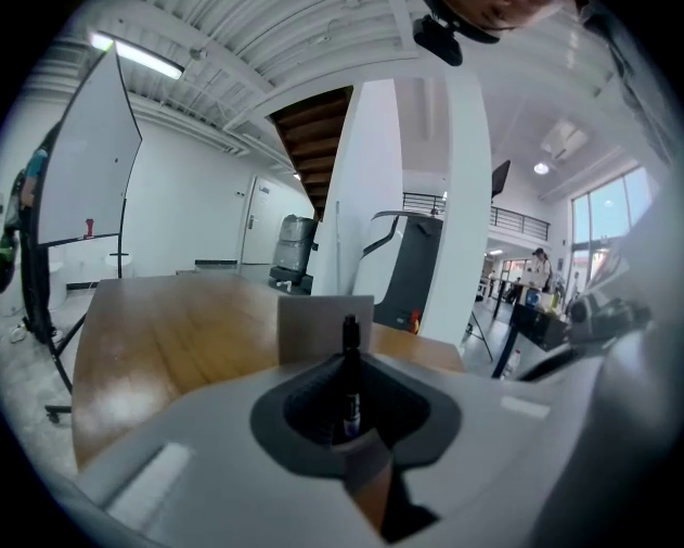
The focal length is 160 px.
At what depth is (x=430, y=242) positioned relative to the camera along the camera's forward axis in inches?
41.82

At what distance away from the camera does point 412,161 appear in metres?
3.852

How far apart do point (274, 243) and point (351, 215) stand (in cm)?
302.9

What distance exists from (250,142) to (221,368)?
10.833 ft

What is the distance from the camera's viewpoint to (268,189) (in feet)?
10.782

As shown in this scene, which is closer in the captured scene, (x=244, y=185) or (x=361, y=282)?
(x=361, y=282)

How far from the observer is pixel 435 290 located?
0.725 metres

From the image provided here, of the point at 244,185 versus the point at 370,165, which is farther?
the point at 244,185

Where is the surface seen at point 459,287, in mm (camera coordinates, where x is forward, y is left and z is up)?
(673, -554, -63)

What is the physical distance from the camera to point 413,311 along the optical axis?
3.638ft

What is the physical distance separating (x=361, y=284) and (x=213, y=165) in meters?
3.235

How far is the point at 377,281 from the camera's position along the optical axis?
125.5cm

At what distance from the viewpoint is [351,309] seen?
0.127 metres

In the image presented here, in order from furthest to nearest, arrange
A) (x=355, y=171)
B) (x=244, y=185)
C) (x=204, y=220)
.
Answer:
1. (x=244, y=185)
2. (x=204, y=220)
3. (x=355, y=171)

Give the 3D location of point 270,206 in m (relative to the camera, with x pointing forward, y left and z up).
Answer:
(3.454, 1.654, 1.548)

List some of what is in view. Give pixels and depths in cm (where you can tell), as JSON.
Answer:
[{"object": "slim black marker", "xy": [351, 370]}, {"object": "grey box-shaped pen holder", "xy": [309, 325], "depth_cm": 10.9}]

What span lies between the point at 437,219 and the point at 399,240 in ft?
1.040

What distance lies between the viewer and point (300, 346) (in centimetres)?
10.6
